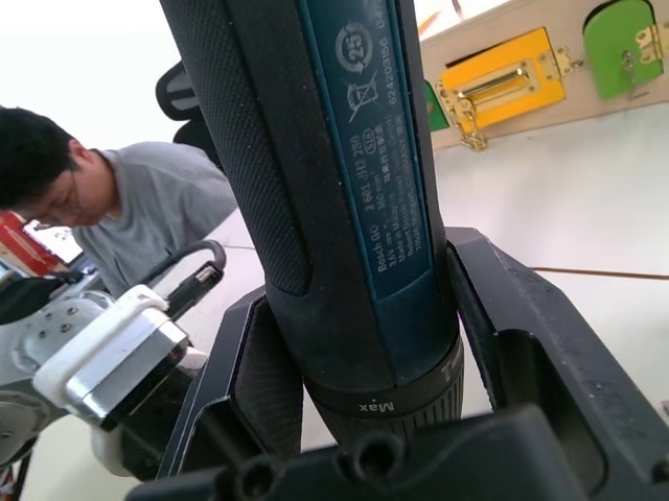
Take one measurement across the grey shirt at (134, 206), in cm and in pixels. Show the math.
Physical size ≈ 36.5 cm
Opposite edges: (80, 244), (206, 157)
Size in pixels = √((206 − 80)² + (244 − 157)²) = 153 px
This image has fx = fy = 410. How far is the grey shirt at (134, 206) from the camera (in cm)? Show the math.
Distance from the camera = focal length × physical size ÷ size in pixels = 410 × 36.5 ÷ 153 = 97.8 cm
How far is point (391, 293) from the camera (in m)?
0.066
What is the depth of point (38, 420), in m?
0.238
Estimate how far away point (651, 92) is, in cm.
32.0
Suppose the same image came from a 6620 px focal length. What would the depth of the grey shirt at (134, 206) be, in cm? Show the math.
Distance from the camera = focal length × physical size ÷ size in pixels = 6620 × 36.5 ÷ 153 = 1579.3 cm
